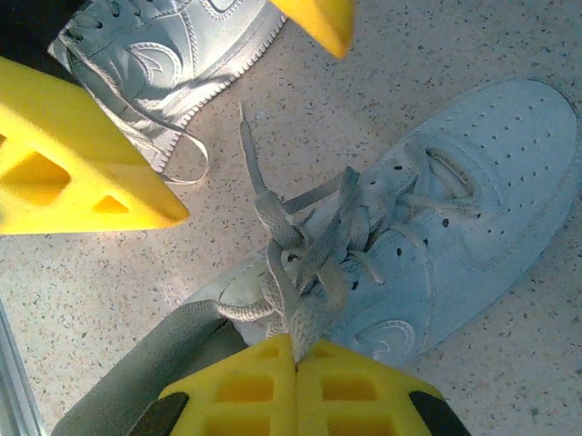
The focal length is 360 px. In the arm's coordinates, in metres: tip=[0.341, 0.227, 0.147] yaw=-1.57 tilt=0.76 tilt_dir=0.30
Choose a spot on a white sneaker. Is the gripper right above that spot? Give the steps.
White sneaker: pixel (482, 200)
Spot straight below the gripper: (356, 331)
Gap right in the picture ≈ 0.065 m
Gap up in the picture ≈ 0.056 m
Picture right, in the arm's axes = (cos(yaw), sin(yaw)) = (cos(-1.57), sin(-1.57)) = (0.001, -1.000)
Picture up, in the arm's axes = (-sin(yaw), cos(yaw)) = (1.000, 0.001)
Move = gap right × picture right + gap up × picture up = 0.065 × (0.001, -1.000) + 0.056 × (1.000, 0.001) = (0.056, -0.065) m
Goal = tip + move = (0.341, 0.227) + (0.056, -0.065) = (0.397, 0.162) m
Distance to move = √(0.056² + (-0.065)²) = 0.086 m
Lined up (within 0.02 m)? 0.086 ≥ 0.02, so no
